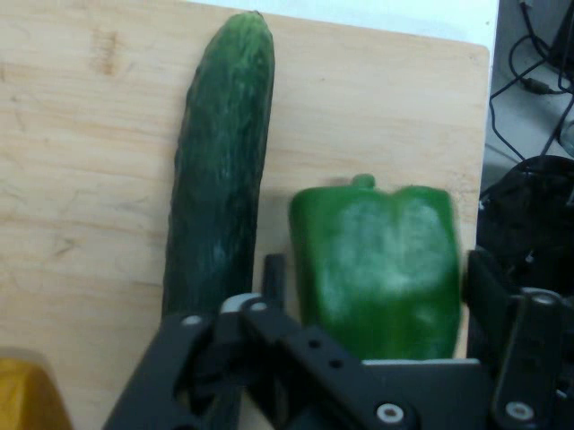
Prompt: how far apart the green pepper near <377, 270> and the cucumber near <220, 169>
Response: approximately 9 centimetres

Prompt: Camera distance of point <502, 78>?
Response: approximately 110 centimetres

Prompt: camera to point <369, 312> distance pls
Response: approximately 18 centimetres

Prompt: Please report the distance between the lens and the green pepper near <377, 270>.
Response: approximately 18 centimetres

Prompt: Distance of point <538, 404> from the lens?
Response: approximately 10 centimetres

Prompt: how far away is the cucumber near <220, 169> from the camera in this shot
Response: approximately 23 centimetres

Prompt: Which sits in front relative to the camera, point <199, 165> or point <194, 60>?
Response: point <199, 165>

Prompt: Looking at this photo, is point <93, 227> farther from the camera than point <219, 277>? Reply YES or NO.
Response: YES

